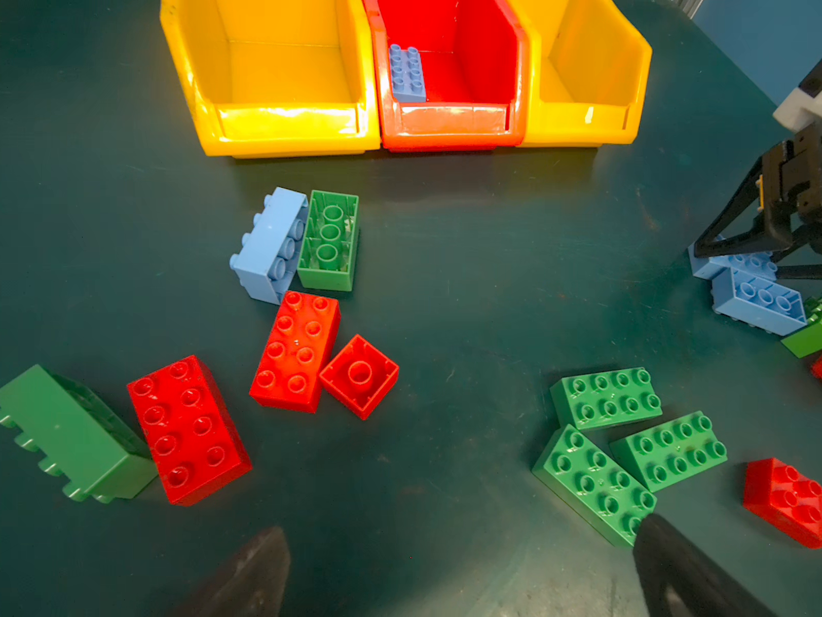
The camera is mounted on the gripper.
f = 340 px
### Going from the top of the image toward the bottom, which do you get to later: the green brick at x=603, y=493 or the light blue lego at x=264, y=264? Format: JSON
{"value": "the green brick"}

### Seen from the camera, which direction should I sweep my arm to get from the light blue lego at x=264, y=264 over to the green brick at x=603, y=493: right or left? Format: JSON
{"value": "right"}

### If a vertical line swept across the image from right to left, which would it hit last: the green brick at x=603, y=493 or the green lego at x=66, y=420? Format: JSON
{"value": "the green lego"}

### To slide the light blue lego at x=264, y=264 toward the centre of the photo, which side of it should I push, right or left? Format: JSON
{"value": "left"}

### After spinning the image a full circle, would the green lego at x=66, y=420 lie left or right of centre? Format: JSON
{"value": "left"}

